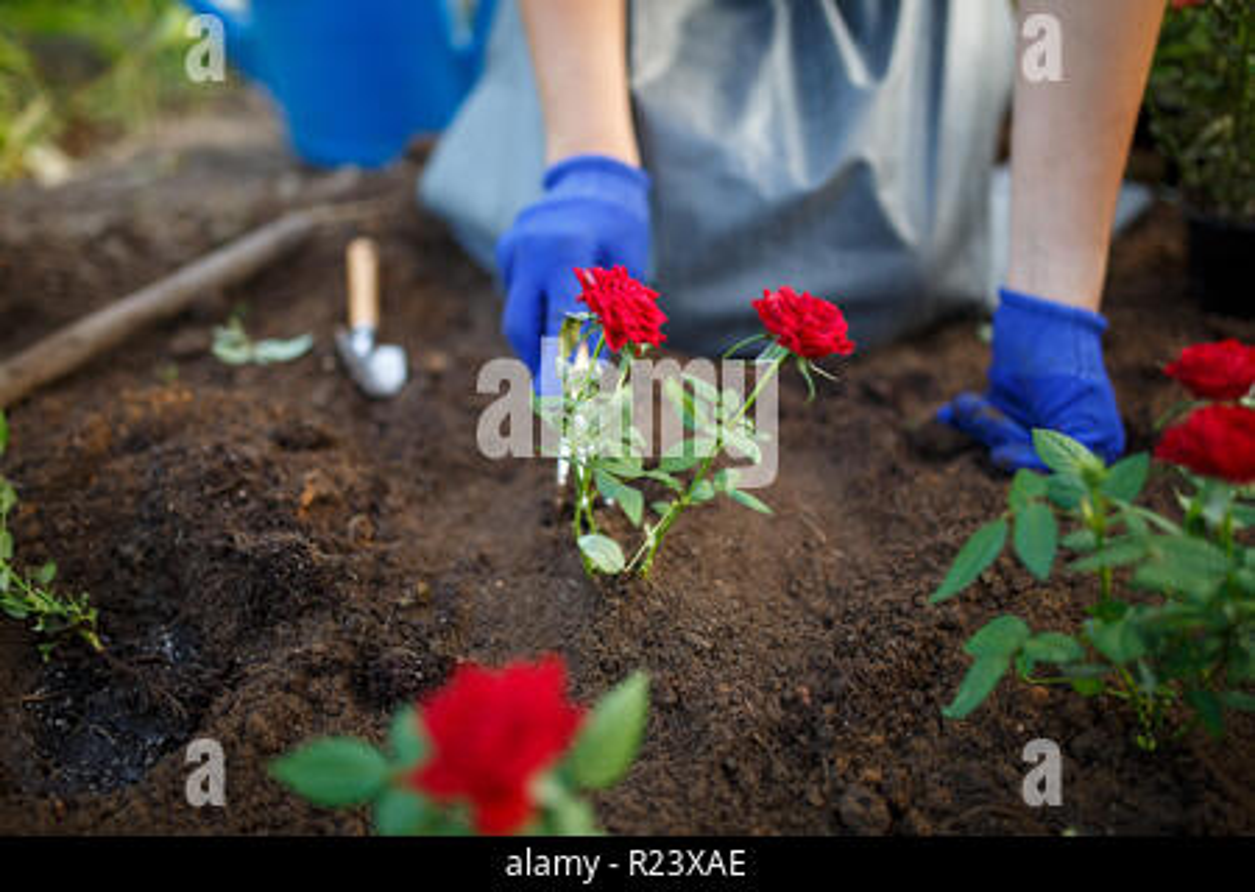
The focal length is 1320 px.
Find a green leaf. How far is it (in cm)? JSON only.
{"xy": [333, 770], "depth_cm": 47.1}
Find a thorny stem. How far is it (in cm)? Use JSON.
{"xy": [698, 478], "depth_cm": 64.7}
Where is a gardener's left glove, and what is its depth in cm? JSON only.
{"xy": [1041, 383], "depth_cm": 83.0}
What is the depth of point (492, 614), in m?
0.74
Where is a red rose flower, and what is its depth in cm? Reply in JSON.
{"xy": [497, 740], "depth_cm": 42.7}
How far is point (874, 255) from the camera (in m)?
0.98
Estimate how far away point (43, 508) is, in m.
0.81
